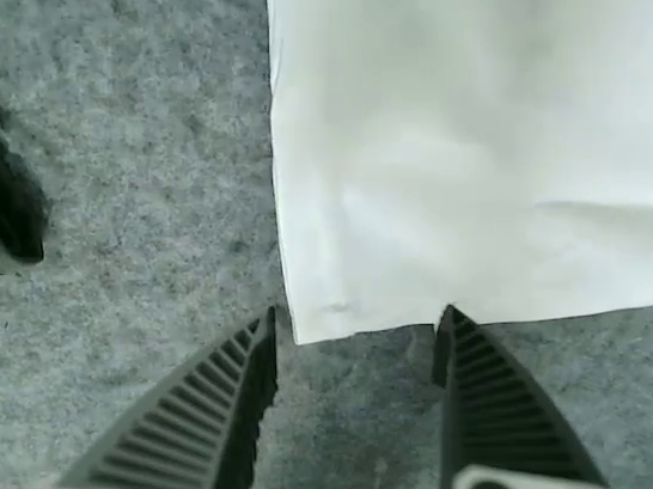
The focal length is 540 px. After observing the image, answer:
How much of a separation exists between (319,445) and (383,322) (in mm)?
72

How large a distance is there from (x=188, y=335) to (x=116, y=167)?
0.207 ft

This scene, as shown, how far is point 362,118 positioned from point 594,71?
65mm

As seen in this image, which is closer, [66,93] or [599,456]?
[66,93]

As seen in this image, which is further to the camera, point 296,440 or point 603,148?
point 296,440

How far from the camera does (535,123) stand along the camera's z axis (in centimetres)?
14.3

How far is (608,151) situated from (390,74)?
2.69 inches

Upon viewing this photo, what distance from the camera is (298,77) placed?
0.134 m

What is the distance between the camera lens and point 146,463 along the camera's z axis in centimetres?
8.6

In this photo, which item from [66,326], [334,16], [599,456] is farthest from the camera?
[599,456]

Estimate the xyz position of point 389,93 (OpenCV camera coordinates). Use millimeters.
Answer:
(16, -38, 137)

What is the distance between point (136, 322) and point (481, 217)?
4.53 inches

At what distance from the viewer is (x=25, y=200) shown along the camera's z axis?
0.152 metres

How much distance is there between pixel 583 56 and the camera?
146 mm

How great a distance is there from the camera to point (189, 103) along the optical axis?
142 mm

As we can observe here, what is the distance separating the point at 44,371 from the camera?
0.188 metres

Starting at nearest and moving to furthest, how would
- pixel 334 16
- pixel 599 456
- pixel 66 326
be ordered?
pixel 334 16 → pixel 66 326 → pixel 599 456

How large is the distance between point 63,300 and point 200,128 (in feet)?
0.247

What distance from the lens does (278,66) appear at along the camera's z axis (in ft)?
0.444

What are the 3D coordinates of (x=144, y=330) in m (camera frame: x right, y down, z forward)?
(-0.061, 0.029, 0.182)

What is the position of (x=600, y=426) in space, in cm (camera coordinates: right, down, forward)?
(11.8, 7.8, 24.0)

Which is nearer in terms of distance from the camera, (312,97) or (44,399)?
(312,97)

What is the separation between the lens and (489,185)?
150mm
